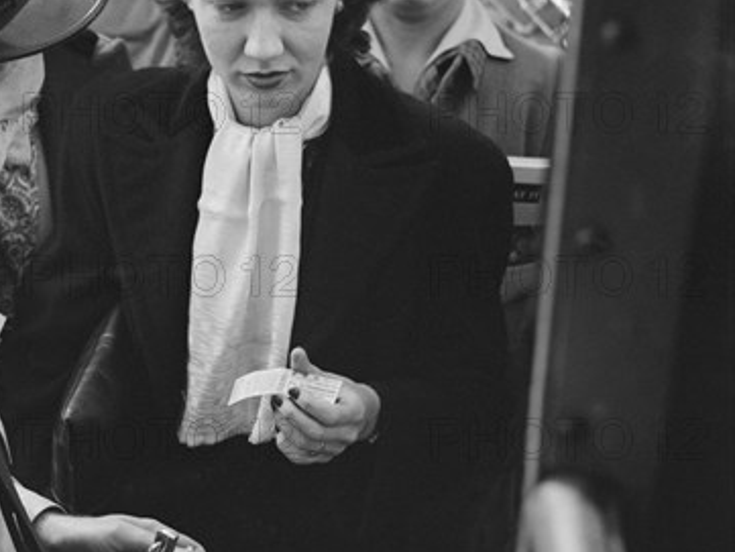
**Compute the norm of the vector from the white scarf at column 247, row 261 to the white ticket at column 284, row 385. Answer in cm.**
About 14.4 centimeters, straight-line.

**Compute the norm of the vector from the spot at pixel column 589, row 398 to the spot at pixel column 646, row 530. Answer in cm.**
About 10.6 centimeters, straight-line.

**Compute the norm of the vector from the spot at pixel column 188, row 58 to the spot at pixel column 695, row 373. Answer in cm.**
About 100.9 centimeters, straight-line.

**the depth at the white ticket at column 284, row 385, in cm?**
219.5 centimeters.

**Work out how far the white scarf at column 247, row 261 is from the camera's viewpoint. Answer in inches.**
It's 87.3 inches away.

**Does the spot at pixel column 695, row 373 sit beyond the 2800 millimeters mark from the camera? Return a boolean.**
false

